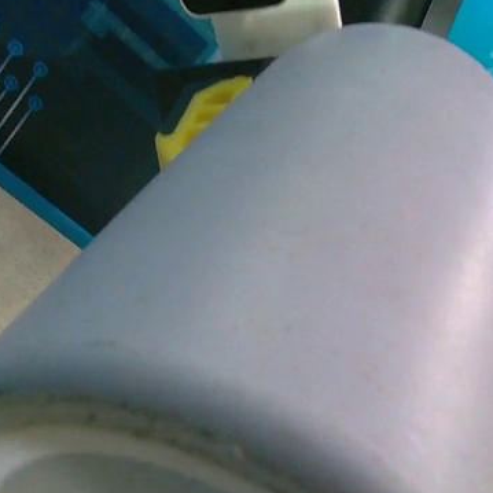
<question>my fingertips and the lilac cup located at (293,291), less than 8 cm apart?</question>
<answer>Yep.</answer>
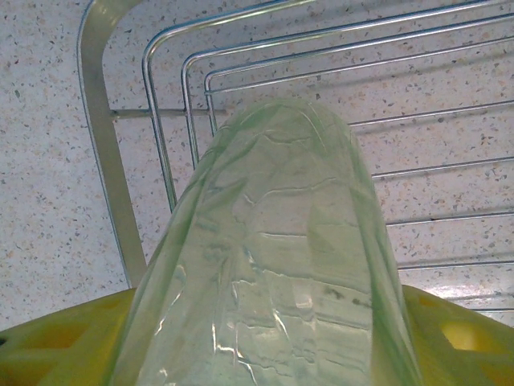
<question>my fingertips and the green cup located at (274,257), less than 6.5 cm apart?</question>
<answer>Yep.</answer>
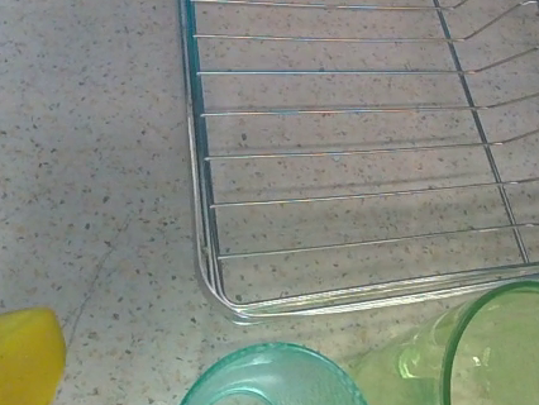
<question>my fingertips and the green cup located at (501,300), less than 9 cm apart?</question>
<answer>Nope.</answer>
